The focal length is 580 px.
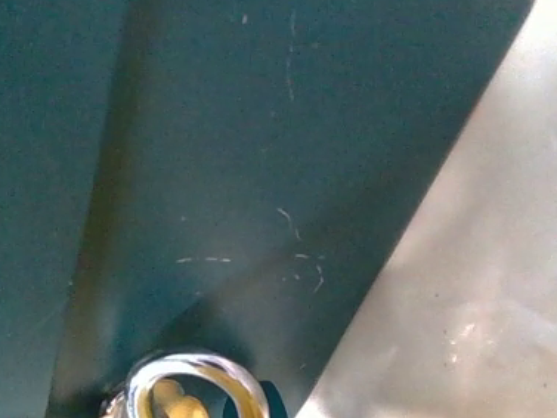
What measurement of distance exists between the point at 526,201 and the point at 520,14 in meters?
0.026

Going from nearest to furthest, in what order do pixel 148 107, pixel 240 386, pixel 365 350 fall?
pixel 148 107, pixel 240 386, pixel 365 350

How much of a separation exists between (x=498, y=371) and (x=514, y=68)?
4.6cm

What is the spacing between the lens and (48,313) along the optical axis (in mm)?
69

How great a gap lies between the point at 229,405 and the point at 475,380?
0.132 feet

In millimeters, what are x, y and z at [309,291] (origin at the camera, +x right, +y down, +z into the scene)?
(5, 14, 98)

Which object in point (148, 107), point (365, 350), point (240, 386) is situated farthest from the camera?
point (365, 350)

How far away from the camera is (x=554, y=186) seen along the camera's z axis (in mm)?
83

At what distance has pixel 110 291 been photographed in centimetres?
7.3

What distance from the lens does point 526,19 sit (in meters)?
0.086

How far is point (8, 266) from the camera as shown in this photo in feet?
0.204

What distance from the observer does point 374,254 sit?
0.102 metres

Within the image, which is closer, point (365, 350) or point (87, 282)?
point (87, 282)

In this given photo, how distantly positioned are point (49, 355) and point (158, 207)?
0.025m

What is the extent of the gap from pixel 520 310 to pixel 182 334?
5.1 cm

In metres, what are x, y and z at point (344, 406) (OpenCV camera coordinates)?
(0.013, 0.040, 0.115)

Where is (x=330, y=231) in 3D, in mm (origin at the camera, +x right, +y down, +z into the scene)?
(8, 4, 91)

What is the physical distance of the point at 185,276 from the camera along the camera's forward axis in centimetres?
8.0

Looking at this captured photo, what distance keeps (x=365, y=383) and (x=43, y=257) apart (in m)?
0.070

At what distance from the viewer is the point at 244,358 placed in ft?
0.326

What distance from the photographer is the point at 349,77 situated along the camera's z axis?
75mm

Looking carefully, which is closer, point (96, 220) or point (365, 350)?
point (96, 220)
